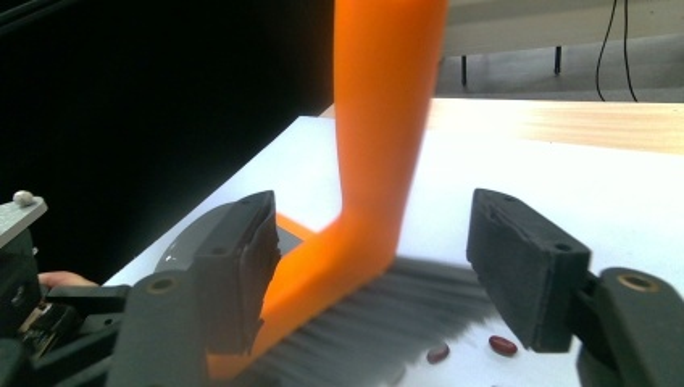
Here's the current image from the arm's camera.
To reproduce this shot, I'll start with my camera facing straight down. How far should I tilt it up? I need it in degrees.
53

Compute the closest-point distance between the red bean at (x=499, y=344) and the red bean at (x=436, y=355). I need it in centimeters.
2.5

